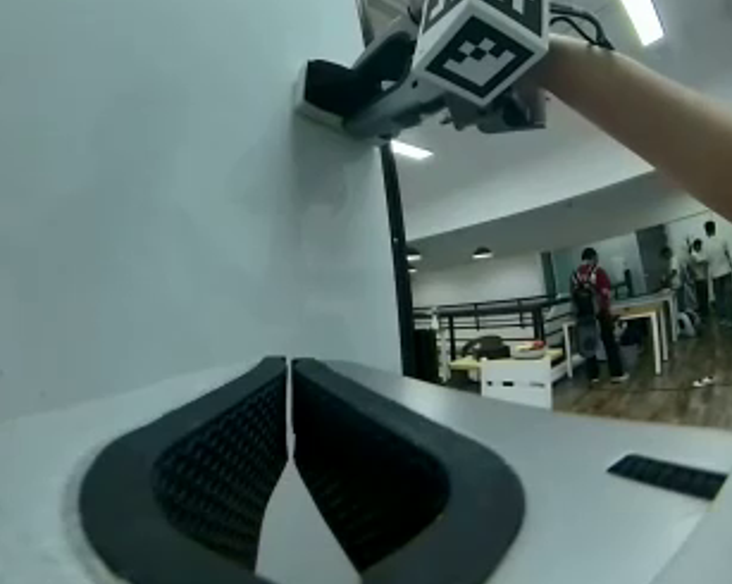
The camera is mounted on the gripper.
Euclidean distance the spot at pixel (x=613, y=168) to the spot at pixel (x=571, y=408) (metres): 2.70
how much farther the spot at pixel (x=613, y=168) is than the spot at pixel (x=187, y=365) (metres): 3.63
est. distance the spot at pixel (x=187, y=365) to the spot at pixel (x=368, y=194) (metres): 0.24
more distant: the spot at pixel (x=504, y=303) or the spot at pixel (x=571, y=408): spot at pixel (x=504, y=303)
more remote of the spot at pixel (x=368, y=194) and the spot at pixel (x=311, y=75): spot at pixel (x=368, y=194)
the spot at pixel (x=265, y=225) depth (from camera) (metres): 0.29
